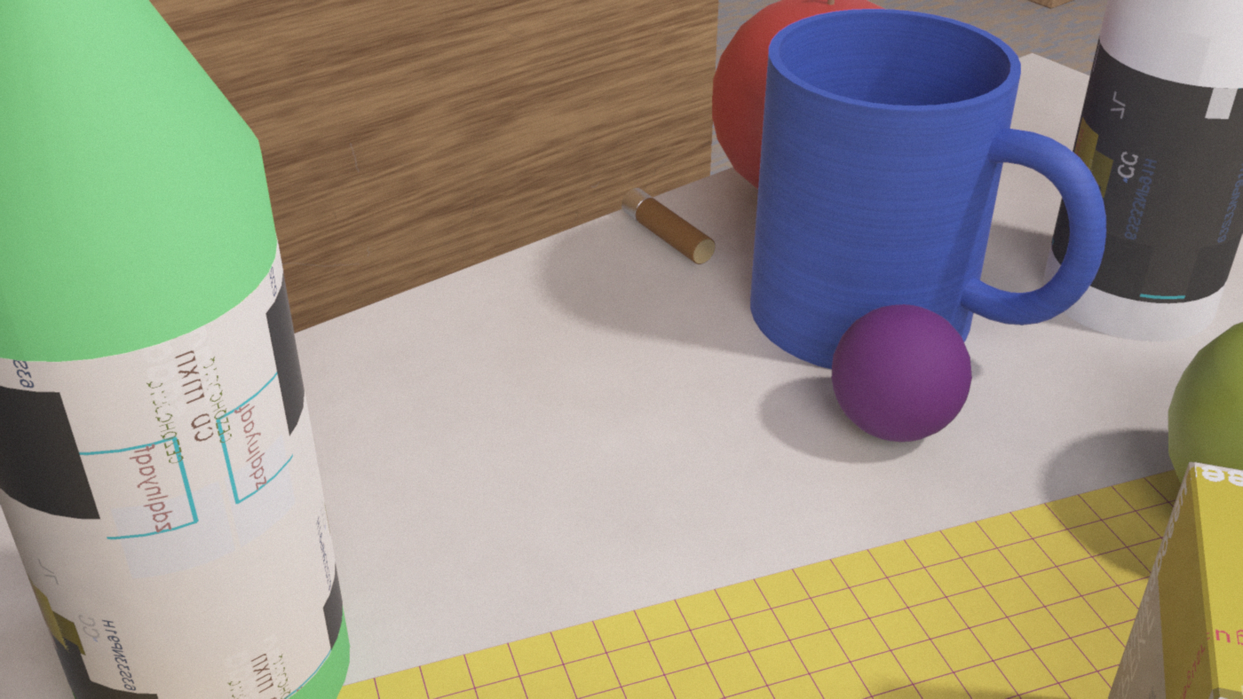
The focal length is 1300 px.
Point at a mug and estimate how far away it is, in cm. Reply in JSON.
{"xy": [898, 179], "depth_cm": 36.7}
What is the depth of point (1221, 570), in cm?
23.5
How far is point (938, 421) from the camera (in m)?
0.363
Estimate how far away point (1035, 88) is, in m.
0.579
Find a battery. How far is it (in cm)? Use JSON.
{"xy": [669, 226], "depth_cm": 46.4}
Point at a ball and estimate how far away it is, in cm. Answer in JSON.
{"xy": [901, 373], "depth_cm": 35.6}
